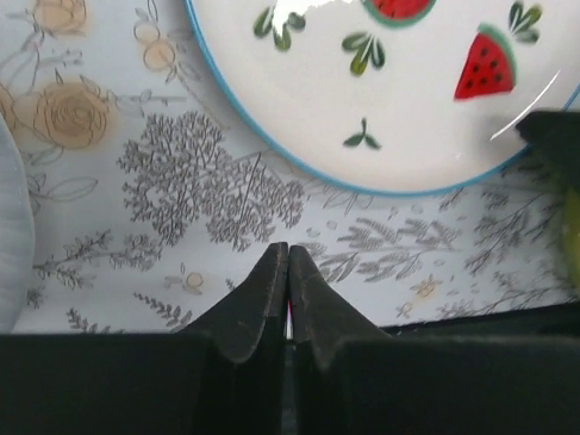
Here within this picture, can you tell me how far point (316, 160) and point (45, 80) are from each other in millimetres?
117

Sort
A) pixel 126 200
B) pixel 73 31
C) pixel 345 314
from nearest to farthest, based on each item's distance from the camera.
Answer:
pixel 345 314 → pixel 73 31 → pixel 126 200

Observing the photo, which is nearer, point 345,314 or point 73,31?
point 345,314

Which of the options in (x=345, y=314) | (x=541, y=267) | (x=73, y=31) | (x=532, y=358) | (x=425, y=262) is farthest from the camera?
(x=541, y=267)

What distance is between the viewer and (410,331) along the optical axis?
271 millimetres

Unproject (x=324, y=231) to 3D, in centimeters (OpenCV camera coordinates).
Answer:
(1.7, 0.7, 23.4)

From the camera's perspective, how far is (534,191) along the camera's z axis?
263 millimetres

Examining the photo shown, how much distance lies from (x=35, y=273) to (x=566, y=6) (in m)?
0.285

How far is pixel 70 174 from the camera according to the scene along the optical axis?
7.61 inches

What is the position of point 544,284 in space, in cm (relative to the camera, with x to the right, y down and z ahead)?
(15.8, 4.1, 28.8)

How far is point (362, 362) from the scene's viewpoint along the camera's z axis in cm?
3.3

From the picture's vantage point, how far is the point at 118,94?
0.189 metres

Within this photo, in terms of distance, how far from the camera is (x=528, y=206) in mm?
265

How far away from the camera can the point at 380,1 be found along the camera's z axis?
20.5cm

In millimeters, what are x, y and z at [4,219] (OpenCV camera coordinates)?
(-97, 1, 158)

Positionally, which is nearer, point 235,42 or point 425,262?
point 235,42

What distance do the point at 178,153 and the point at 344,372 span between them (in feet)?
0.594

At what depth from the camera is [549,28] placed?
23.2 centimetres

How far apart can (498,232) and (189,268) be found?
0.172 m

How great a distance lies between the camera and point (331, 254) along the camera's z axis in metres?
0.239

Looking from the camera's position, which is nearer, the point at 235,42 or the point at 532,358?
the point at 532,358

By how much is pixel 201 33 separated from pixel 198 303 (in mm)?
123

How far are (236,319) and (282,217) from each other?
5.56 inches
